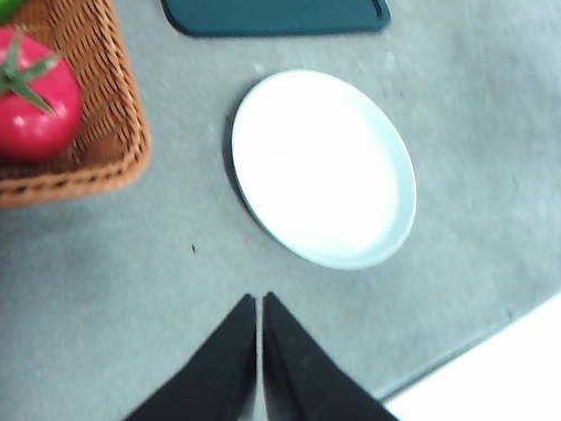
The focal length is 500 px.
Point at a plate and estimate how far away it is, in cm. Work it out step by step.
Location: (324, 169)
Edges: (248, 94), (400, 246)
Size in pixels = √((400 - 248)² + (246 - 94)²) = 215 px
Physical size ≈ 19.1 cm
Depth = focal length · physical size / size in pixels = 500 · 19.1 / 215 = 44.4 cm
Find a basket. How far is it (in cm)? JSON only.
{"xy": [69, 14], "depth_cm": 36.2}
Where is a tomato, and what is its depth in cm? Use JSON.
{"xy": [7, 97], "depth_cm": 27.7}
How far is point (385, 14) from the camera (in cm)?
57.8
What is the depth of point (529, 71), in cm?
67.9
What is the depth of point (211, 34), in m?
0.455
